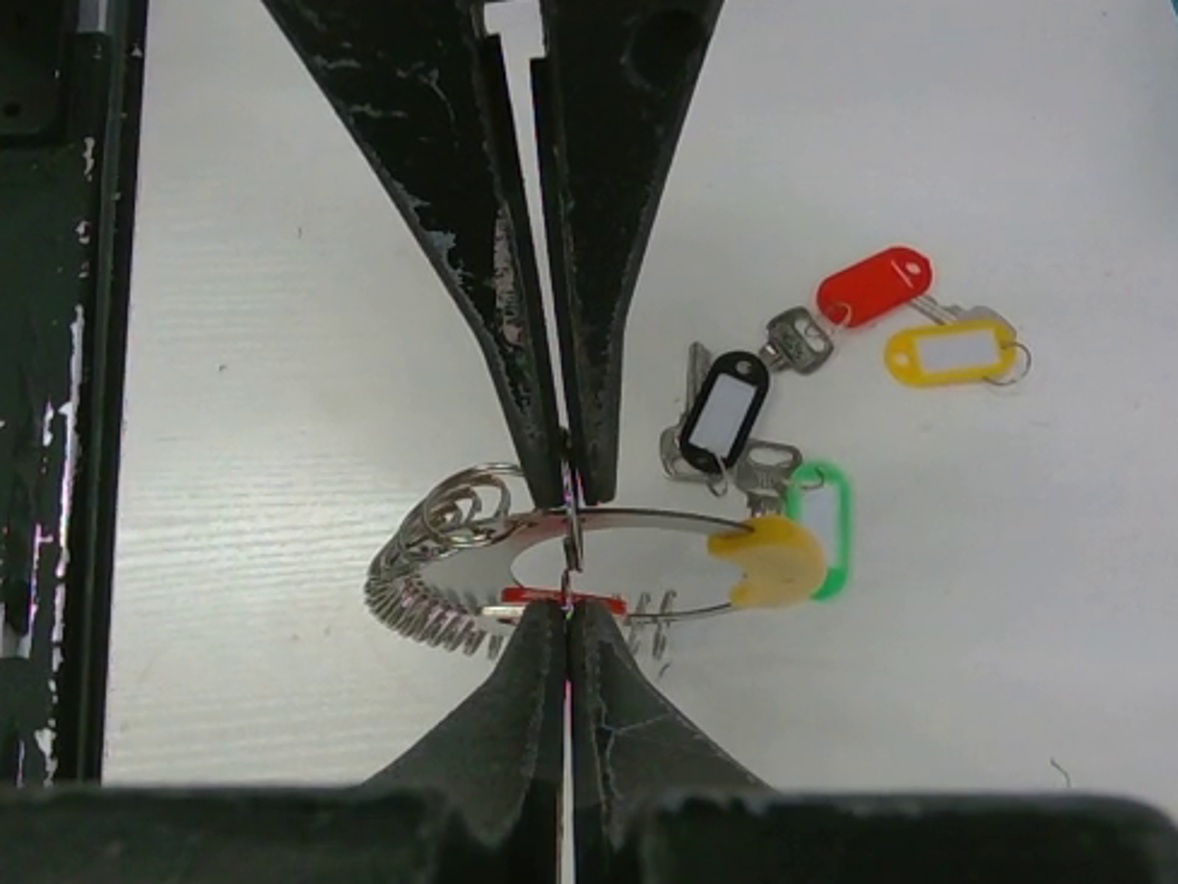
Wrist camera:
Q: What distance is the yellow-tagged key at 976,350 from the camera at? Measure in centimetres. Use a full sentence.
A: Relative to the camera, the yellow-tagged key at 976,350 sits at a depth of 34.6 centimetres.
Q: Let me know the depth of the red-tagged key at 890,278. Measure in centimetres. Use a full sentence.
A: Looking through the camera, the red-tagged key at 890,278 is about 34.7 centimetres away.
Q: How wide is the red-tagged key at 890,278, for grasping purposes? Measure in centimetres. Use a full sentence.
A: From the image, the width of the red-tagged key at 890,278 is estimated at 2.2 centimetres.
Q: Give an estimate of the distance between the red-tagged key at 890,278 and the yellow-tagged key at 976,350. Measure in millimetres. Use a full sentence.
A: The red-tagged key at 890,278 and the yellow-tagged key at 976,350 sit about 42 millimetres from each other.
